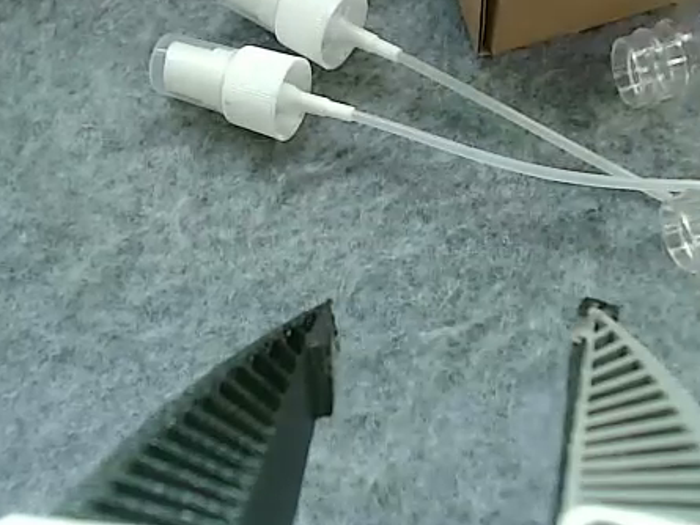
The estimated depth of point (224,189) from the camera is 7.8 inches.
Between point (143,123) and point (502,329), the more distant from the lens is point (143,123).
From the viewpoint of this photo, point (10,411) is 7.5 inches away.
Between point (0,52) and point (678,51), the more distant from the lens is point (0,52).
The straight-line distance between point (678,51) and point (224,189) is 4.8 inches.
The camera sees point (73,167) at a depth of 8.1 inches.
